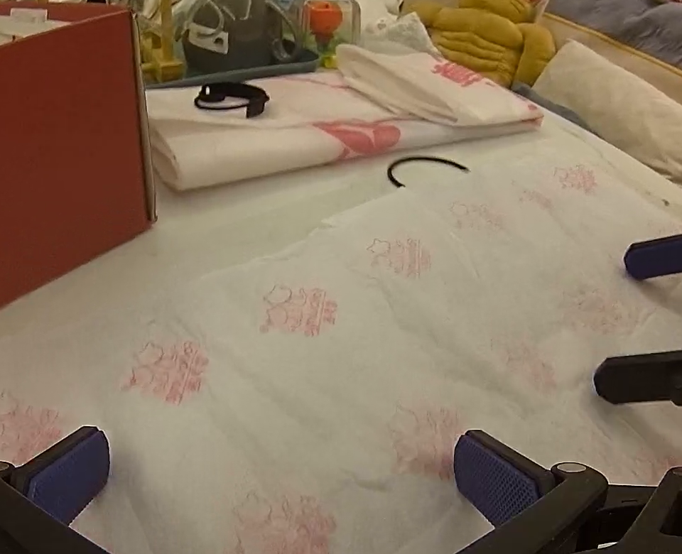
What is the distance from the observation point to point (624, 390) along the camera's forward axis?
0.169 m

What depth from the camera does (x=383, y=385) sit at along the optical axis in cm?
17.8

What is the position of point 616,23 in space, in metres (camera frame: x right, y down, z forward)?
(0.767, -0.693, 1.190)

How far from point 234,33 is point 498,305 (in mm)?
333

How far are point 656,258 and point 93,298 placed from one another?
0.261 metres

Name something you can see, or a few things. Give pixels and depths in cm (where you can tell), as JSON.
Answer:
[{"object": "black clip", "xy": [231, 96], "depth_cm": 34.3}, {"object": "black hair band", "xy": [424, 167]}]

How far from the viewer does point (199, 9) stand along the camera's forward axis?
388 millimetres

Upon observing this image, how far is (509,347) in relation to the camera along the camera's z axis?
0.197m

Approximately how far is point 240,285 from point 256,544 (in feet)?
0.358

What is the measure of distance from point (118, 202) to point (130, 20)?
3.16 inches

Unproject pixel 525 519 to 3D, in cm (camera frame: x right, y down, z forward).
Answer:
(3.1, 3.8, 7.6)

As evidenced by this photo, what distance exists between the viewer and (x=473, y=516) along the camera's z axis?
5.56 inches

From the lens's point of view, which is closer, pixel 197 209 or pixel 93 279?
pixel 93 279

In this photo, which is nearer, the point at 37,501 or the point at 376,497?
the point at 37,501

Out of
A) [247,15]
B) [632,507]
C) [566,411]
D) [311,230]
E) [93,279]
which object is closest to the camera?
[632,507]

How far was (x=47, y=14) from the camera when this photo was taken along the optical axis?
8.81 inches

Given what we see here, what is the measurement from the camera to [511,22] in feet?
4.378

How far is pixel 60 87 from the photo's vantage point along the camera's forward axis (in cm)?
16.9
